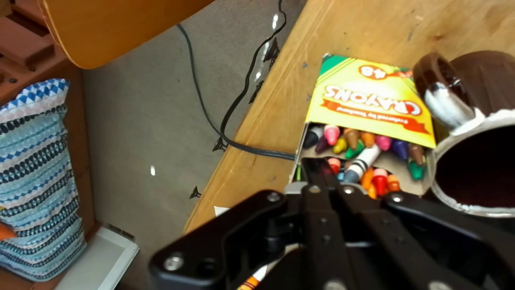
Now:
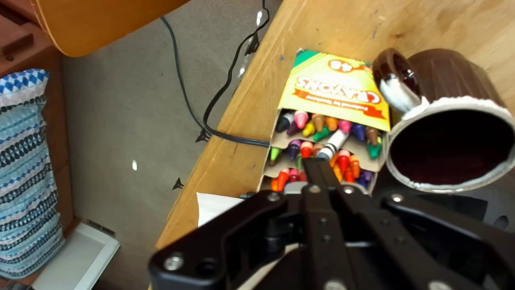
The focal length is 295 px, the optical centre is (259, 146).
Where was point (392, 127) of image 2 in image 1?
[437, 143]
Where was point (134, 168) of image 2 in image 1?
[152, 173]
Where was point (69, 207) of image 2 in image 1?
[90, 212]
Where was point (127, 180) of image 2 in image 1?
[146, 185]
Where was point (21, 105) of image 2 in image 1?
[43, 114]
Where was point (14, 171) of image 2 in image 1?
[37, 178]
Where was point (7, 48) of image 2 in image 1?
[29, 59]
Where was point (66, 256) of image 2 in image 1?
[87, 259]
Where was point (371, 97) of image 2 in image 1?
[411, 108]
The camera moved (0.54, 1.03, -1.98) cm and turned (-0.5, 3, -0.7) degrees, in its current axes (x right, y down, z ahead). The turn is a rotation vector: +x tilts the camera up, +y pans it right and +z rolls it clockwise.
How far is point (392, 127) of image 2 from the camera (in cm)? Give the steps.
Same point in image 1: (437, 143)
Lens distortion: small
Corrected for the turn = (437, 143) rotated by (0.5, -3, 0.7) degrees = (417, 143)
Shift in x = 417 - 392 = 25 px
Pixels from centre = 417 - 259 = 158 px
Depth = (focal length * move right - pixels from centre * move ahead) / shift = (295 * 0.54 - 158 * (-1.98)) / 25 = (159.3 - (-312.84)) / 25 = 472.14 / 25 = 18.9 cm
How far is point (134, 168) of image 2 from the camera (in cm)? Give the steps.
Same point in image 1: (152, 173)
Lens distortion: small
Corrected for the turn = (152, 173) rotated by (0.5, -3, 0.7) degrees = (134, 170)
Shift in y = 170 - 168 = 2 px, too small to triangulate
Depth ≈ 191.9 cm
